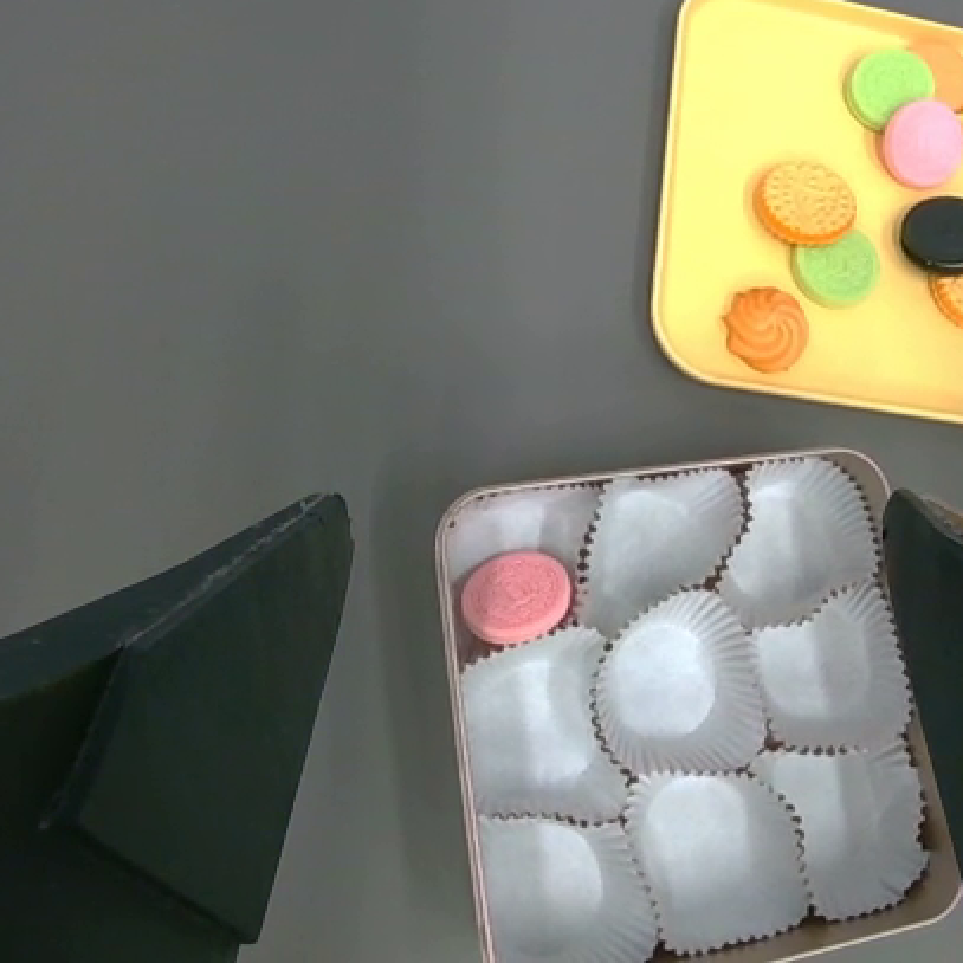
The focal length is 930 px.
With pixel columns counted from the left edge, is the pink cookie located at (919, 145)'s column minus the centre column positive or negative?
positive
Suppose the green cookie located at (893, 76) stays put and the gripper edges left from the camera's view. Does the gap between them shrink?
no
